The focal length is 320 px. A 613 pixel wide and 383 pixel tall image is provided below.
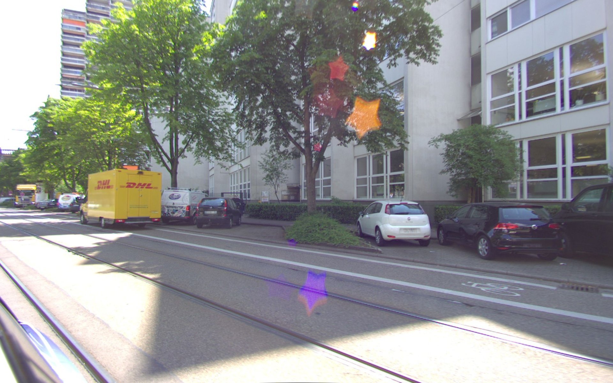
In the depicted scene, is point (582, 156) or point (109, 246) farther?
point (582, 156)

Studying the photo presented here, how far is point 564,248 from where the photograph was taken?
743 centimetres

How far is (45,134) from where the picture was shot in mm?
37563

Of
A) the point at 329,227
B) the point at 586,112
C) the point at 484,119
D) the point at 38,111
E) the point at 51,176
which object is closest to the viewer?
the point at 329,227

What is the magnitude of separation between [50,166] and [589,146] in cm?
5452

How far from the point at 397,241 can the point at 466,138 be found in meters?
7.20

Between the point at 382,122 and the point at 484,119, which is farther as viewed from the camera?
the point at 484,119

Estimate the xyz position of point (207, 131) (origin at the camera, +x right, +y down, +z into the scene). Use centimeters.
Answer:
(-697, -424, 2351)

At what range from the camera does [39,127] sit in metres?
36.0

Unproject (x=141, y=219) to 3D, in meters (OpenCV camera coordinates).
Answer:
(-7.76, 1.38, 15.42)

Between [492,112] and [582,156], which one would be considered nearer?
[582,156]

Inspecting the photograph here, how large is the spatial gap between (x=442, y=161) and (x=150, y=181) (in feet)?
51.0

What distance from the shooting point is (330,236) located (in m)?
10.3

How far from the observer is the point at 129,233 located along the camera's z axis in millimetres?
14641

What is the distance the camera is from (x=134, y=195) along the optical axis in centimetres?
1520

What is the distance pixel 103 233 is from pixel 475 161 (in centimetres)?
1657

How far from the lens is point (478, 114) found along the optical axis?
17.1m

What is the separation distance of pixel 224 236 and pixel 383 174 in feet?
44.5

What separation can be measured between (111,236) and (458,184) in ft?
49.8

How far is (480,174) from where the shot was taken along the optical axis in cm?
1321

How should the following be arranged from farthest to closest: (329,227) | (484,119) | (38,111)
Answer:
(38,111) → (484,119) → (329,227)

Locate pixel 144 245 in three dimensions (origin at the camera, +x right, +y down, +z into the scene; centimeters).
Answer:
(-506, 173, 1028)

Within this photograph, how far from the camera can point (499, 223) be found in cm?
778
